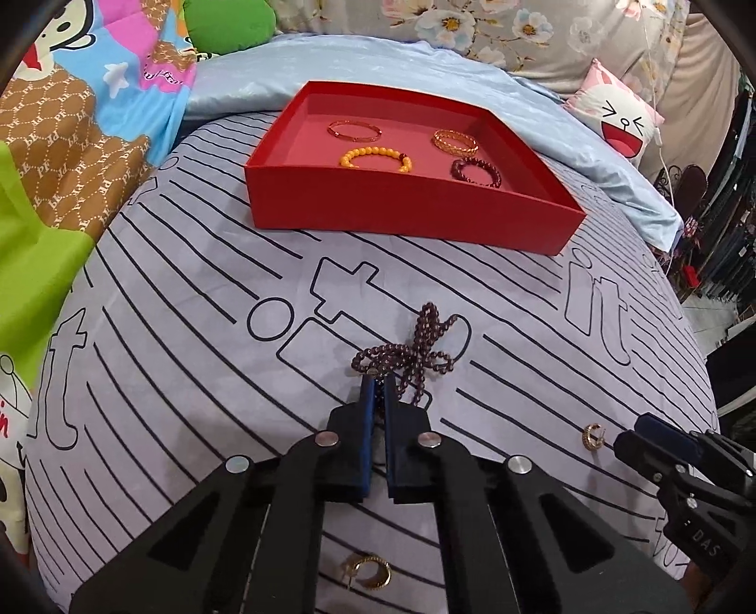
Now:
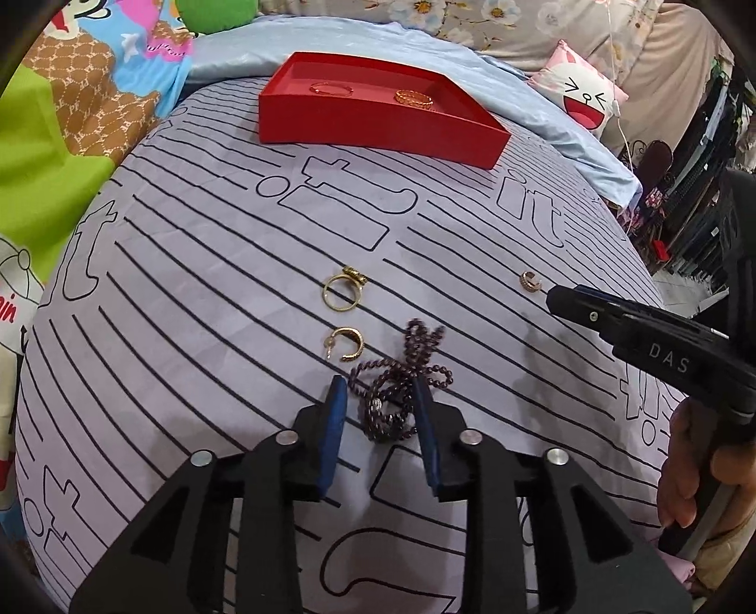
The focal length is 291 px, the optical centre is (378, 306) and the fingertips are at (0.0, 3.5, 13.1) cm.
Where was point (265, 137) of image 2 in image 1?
[260, 223]
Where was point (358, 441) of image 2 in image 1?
out of view
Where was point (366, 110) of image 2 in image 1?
[399, 186]
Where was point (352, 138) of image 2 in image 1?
[380, 222]
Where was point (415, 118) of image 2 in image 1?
[468, 198]
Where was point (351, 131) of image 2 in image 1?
[379, 213]
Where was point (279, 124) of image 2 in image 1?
[277, 206]
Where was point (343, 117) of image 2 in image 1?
[366, 195]
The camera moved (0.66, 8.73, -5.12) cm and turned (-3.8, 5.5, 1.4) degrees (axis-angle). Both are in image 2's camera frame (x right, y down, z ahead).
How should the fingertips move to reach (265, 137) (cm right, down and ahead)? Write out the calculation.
In image 1: (260, 223)
Lens distortion: too large to triangulate
Depth ≈ 21.4 cm
Right of the camera ≈ -10.1 cm
Down from the camera ≈ -15.1 cm
Offset = (right, down, depth) − fingertips = (-10.1, -15.1, 21.4) − (0.0, 3.5, 13.1) = (-10.1, -18.6, 8.3) cm
If I closed now, would that point be between the fingertips? no
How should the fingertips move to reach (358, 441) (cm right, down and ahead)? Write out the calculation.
In image 1: out of view, so can't triangulate
Depth ≈ 12.0 cm
Right of the camera ≈ -0.9 cm
Down from the camera ≈ 6.0 cm
Offset = (right, down, depth) − fingertips = (-0.9, 6.0, 12.0) − (0.0, 3.5, 13.1) = (-0.9, 2.5, -1.1) cm
If I closed now, would that point be between the fingertips? no
